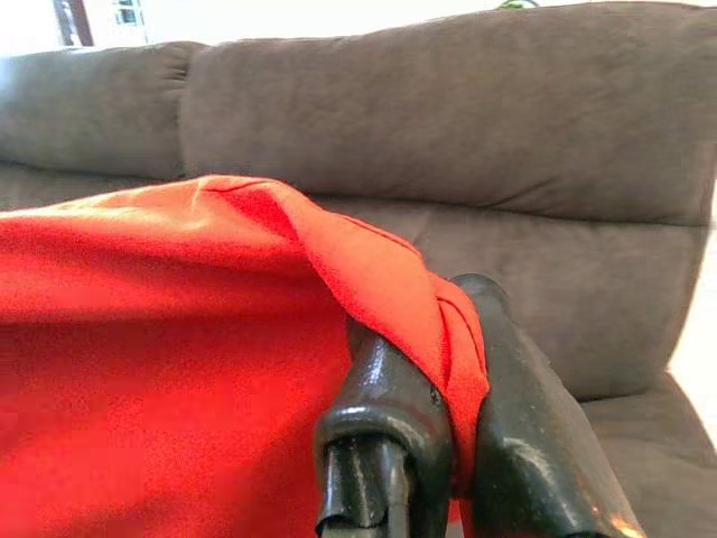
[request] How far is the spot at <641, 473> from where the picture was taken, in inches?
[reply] approximately 16.4 in
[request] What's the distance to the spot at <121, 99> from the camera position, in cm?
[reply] approximately 72.0 cm
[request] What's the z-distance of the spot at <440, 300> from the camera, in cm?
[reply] approximately 6.9 cm
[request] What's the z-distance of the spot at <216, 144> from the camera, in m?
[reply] approximately 0.645 m
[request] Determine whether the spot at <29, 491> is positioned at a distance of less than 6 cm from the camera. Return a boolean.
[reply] false
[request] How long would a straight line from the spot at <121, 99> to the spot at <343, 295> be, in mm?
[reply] approximately 798 mm
